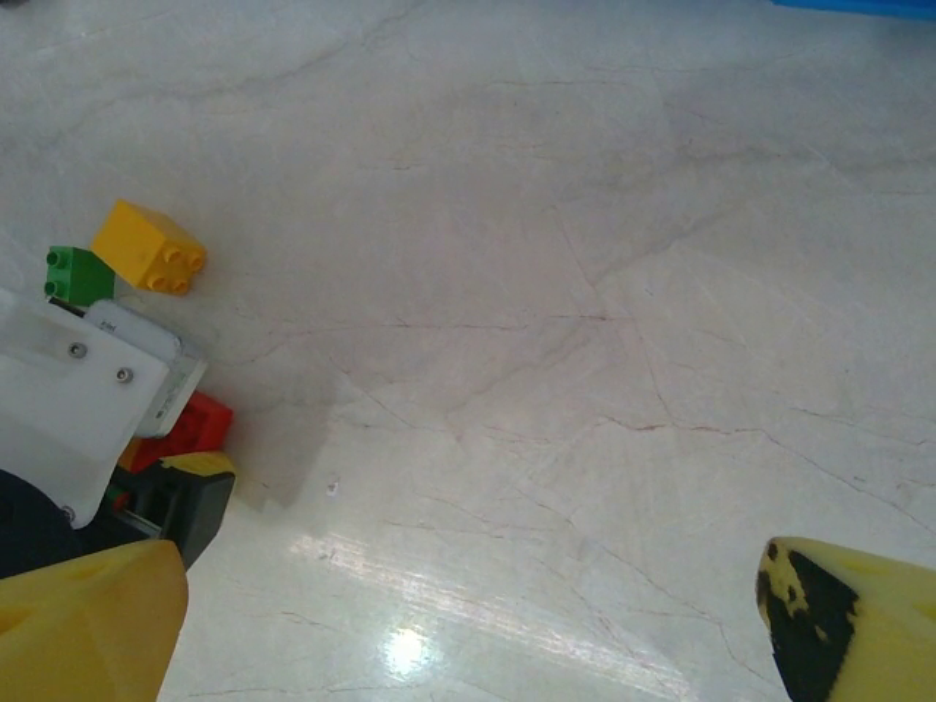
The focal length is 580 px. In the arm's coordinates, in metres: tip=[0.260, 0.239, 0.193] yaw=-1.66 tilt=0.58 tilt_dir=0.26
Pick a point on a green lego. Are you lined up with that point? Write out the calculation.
Green lego: at (79, 278)
Going straight down, the gripper lands at: (554, 458)
Gap right in the picture ≈ -0.253 m
Gap up in the picture ≈ 0.097 m
Picture right, in the arm's axes = (cos(yaw), sin(yaw)) = (cos(-1.66), sin(-1.66)) = (-0.089, -0.996)
Picture up, in the arm's axes = (-sin(yaw), cos(yaw)) = (0.996, -0.089)
Move = gap right · picture right + gap up · picture up = -0.253 · (-0.089, -0.996) + 0.097 · (0.996, -0.089) = (0.119, 0.243) m
Target = tip + move = (0.260, 0.239) + (0.119, 0.243) = (0.379, 0.482) m
Distance to move = √(0.119² + 0.243²) = 0.271 m
Lined up (within 0.02 m)? 0.271 ≥ 0.02, so no
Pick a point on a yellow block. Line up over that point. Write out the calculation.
Yellow block: at (148, 249)
Going straight down, the gripper lands at: (554, 458)
Gap right in the picture ≈ -0.199 m
Gap up in the picture ≈ 0.107 m
Picture right, in the arm's axes = (cos(yaw), sin(yaw)) = (cos(-1.66), sin(-1.66)) = (-0.089, -0.996)
Picture up, in the arm's axes = (-sin(yaw), cos(yaw)) = (0.996, -0.089)
Move = gap right · picture right + gap up · picture up = -0.199 · (-0.089, -0.996) + 0.107 · (0.996, -0.089) = (0.124, 0.189) m
Target = tip + move = (0.260, 0.239) + (0.124, 0.189) = (0.384, 0.428) m
Distance to move = √(0.124² + 0.189²) = 0.226 m
Lined up to begin with (within 0.02 m)? 0.226 ≥ 0.02, so no
